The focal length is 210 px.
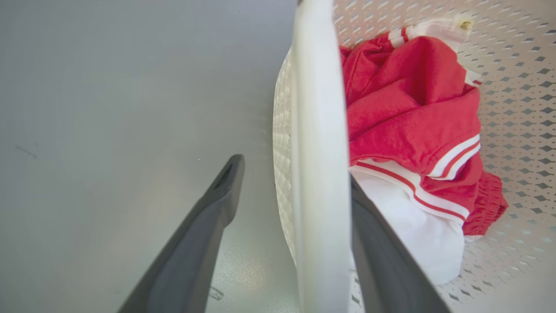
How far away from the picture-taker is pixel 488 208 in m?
0.165

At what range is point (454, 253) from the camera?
0.146 metres

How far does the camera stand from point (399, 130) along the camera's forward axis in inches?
4.90

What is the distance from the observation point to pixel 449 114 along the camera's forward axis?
0.127 meters

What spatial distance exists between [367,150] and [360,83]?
0.055 meters

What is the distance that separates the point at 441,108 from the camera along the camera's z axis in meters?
0.126

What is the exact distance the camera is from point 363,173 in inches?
6.12

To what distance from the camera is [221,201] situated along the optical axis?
8.0 cm

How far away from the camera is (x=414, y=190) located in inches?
5.89

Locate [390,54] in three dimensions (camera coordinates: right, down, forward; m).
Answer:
(0.083, -0.069, 0.152)

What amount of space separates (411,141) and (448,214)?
2.93 inches

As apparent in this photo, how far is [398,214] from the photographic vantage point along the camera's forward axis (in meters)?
0.152

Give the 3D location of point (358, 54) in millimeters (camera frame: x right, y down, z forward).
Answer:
(60, -70, 156)

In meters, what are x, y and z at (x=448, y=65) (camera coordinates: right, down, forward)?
(0.110, -0.053, 0.130)

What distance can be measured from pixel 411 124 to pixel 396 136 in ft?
0.035

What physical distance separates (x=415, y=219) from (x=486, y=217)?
0.076 metres

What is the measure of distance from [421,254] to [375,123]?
0.103 metres

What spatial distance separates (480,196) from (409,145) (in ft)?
0.343
